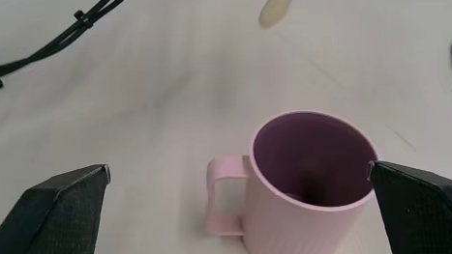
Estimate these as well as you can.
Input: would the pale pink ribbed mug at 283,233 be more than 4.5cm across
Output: yes
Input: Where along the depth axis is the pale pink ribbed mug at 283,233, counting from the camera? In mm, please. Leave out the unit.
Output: 233
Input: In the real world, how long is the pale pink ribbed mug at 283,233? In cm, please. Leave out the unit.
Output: 11.1
